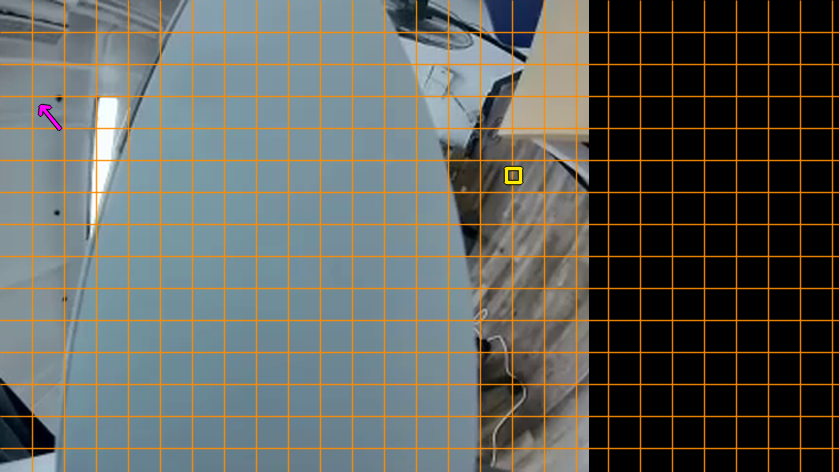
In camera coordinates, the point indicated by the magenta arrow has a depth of 1.85 m.
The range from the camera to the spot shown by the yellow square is 1.94 m.
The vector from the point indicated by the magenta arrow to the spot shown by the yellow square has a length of 3.65 m.
